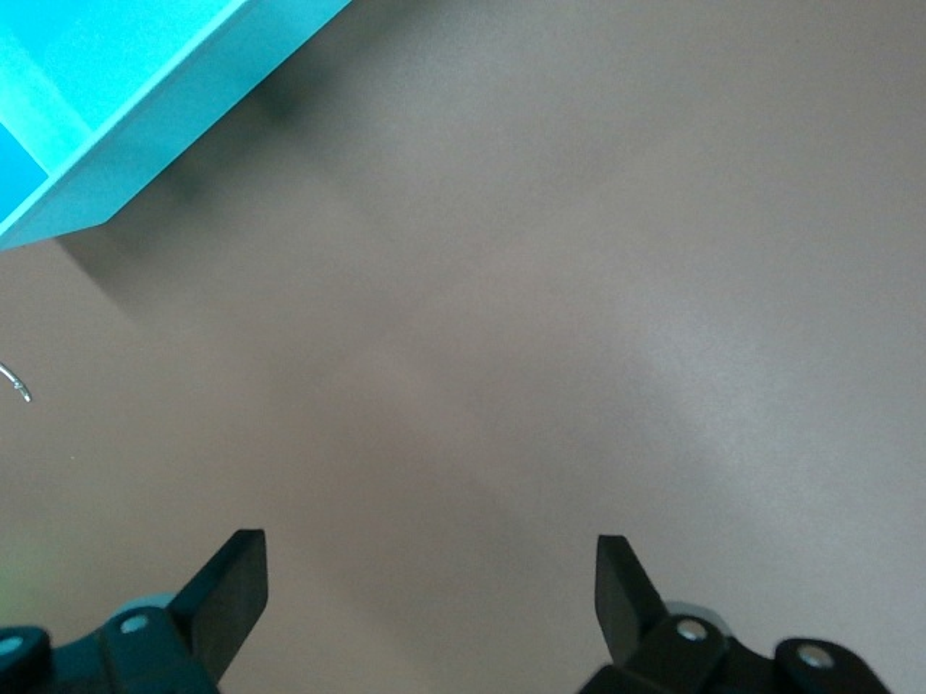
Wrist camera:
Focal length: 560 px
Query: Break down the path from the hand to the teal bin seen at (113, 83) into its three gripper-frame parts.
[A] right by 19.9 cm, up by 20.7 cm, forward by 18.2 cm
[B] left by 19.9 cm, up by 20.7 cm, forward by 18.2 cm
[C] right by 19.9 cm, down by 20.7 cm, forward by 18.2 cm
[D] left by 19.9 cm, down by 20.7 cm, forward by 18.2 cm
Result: B
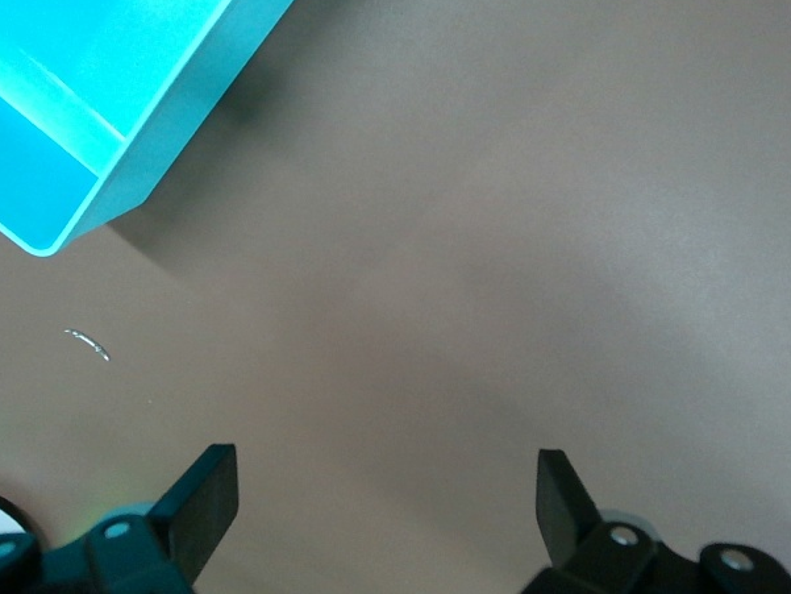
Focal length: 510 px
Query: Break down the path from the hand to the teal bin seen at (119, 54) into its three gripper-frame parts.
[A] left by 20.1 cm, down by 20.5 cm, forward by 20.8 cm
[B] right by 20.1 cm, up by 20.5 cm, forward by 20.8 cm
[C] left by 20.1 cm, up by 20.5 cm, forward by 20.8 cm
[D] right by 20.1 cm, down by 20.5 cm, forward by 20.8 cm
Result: C
